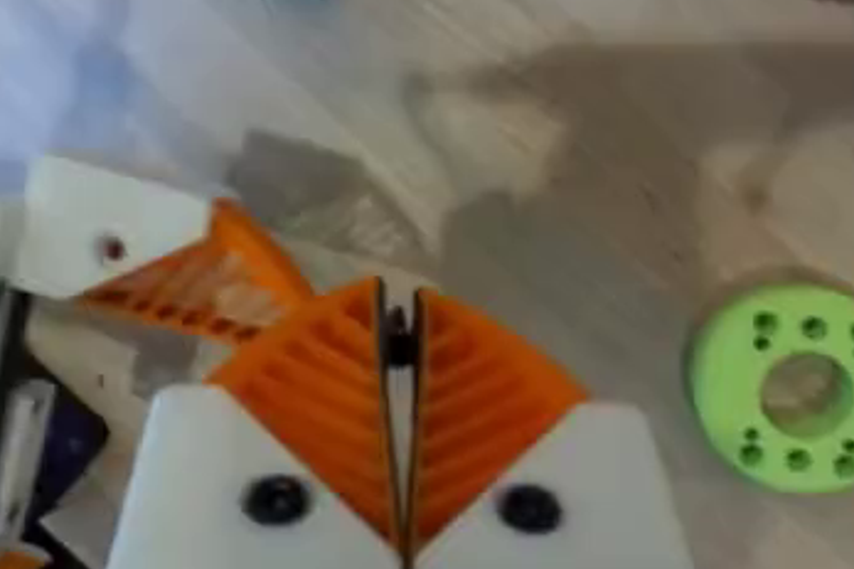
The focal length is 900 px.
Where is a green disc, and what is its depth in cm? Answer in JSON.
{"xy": [813, 454], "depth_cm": 38.0}
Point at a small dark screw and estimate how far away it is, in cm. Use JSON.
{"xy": [530, 503], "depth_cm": 13.1}
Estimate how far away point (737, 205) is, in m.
0.389
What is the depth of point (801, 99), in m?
0.377
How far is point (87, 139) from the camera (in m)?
0.431
